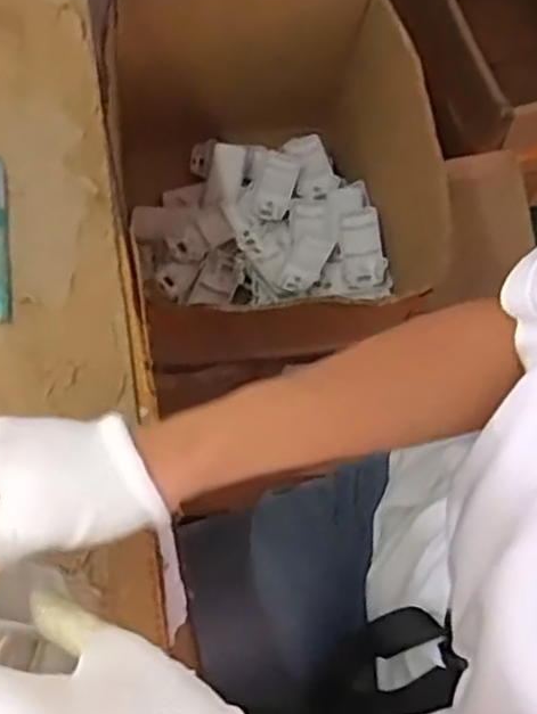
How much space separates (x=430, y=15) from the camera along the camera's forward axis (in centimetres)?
107.4

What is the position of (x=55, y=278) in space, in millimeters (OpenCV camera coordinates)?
(-143, -50, 518)

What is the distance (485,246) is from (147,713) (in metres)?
0.826

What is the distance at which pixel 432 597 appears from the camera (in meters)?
0.482

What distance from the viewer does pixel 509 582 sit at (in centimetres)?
35.9

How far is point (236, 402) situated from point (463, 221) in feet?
2.341

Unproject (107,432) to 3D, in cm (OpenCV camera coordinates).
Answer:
(-7.6, 3.7, 36.2)

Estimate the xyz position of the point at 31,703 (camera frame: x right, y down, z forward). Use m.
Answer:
(-0.096, 0.141, 0.300)

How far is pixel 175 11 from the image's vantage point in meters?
0.828

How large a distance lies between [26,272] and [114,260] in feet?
0.192

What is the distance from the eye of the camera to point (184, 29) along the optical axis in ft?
2.784

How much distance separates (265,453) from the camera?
0.399 metres

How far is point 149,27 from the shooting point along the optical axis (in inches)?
33.48

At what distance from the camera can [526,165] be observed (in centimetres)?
121.2

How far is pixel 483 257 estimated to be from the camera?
1.007 meters
